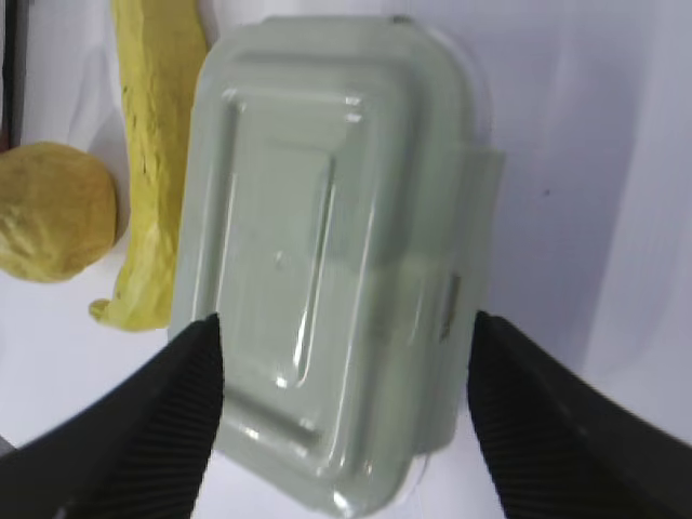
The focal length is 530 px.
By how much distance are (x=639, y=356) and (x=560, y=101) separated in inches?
3.28

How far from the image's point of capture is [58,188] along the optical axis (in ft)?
0.88

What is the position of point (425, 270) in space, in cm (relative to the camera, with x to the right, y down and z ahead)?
(2.1, 0.8, 14.2)

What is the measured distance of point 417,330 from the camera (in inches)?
5.67

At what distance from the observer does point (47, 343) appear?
34.9cm

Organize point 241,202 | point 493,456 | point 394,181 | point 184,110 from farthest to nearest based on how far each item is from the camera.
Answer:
1. point 184,110
2. point 241,202
3. point 394,181
4. point 493,456

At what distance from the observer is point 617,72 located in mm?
163

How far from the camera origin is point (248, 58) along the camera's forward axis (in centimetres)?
16.9

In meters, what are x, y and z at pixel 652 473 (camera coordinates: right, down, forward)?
(0.036, 0.028, 0.064)

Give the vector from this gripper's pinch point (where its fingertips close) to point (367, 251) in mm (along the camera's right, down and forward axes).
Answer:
(6, -22, 25)

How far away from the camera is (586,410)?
0.263ft

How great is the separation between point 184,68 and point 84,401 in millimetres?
218

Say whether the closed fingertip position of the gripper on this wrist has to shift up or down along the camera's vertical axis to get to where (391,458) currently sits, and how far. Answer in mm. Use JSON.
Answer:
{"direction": "down", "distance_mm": 36}

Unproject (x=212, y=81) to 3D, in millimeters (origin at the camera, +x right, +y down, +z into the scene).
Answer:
(-45, -53, 177)

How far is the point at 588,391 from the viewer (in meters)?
0.09

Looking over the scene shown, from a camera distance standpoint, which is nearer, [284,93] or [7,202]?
[284,93]

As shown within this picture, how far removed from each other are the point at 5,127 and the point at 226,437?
0.974ft

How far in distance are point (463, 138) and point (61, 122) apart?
29.1 cm

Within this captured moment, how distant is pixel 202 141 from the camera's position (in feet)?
0.60

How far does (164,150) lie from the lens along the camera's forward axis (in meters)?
0.23

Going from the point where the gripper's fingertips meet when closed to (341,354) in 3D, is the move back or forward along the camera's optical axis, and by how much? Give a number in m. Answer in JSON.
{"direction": "forward", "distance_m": 0.032}

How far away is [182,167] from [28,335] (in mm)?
213

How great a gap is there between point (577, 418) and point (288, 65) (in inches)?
4.93

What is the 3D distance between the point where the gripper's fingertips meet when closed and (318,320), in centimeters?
3.7

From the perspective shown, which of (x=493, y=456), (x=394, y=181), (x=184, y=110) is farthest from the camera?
(x=184, y=110)

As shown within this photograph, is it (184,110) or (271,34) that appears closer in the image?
(271,34)

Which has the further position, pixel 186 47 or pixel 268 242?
pixel 186 47
